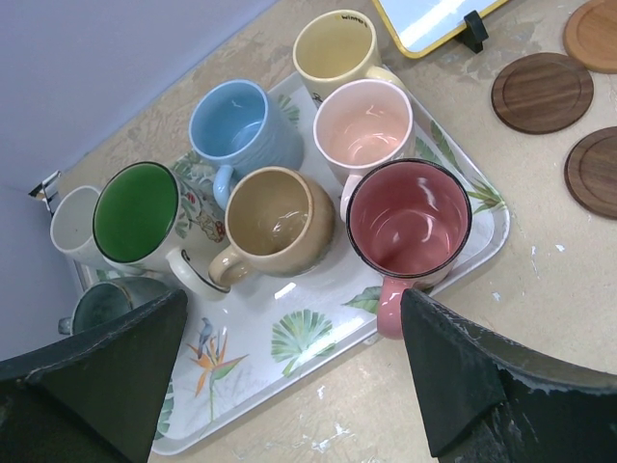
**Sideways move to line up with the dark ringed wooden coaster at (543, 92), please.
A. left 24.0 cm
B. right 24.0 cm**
B

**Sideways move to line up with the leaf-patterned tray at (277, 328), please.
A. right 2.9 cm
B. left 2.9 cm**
B

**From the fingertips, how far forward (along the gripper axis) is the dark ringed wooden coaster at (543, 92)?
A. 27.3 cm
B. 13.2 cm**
A

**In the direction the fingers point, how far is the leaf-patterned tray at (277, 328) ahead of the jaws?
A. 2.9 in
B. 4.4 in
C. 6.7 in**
B

